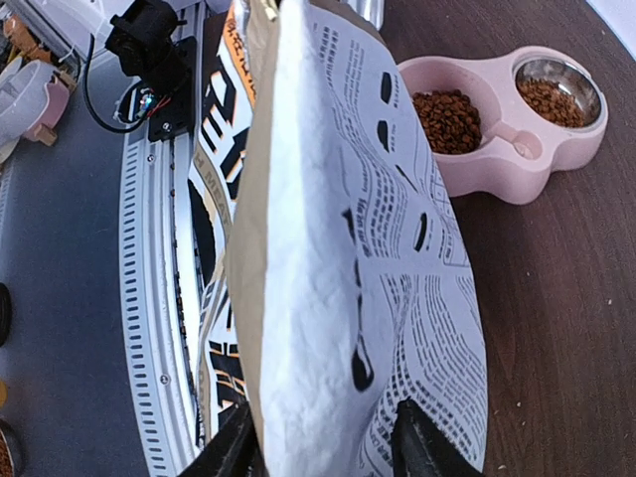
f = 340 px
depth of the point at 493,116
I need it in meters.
Approximately 0.306 m.

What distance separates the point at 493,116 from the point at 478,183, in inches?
Around 2.9 in, point to point.

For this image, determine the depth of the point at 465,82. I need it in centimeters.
It's 32.6 cm away.

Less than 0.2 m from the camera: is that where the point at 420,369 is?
yep

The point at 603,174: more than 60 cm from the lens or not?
nope

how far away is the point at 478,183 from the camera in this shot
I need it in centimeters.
Roughly 31.5 cm from the viewpoint.

